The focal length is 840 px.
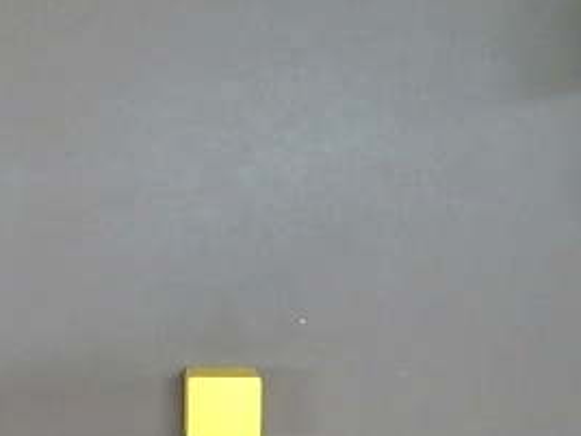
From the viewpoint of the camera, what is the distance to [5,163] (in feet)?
1.891

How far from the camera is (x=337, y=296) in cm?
61.0

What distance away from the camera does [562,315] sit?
633mm

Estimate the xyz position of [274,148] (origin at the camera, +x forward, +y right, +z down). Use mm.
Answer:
(605, -13, -47)

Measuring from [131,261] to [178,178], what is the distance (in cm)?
6.7

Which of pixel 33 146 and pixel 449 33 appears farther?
pixel 449 33

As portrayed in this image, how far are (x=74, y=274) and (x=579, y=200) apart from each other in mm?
364

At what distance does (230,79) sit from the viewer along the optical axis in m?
0.601

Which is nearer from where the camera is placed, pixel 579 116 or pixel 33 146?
pixel 33 146

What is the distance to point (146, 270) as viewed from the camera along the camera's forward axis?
0.590 meters

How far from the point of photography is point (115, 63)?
58.9 centimetres

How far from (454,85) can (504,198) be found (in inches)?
3.43

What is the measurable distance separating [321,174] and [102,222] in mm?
158

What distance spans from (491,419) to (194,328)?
22.8 cm

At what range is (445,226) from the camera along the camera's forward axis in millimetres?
622

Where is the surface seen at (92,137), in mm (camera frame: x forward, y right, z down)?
(586, -139, -56)

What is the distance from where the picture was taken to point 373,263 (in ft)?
2.015

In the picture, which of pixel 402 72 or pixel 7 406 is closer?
pixel 7 406

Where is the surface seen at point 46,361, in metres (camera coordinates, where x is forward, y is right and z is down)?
(0.578, -0.174, 0.102)

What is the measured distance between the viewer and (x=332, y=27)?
0.612m

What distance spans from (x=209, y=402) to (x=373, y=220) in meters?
0.175
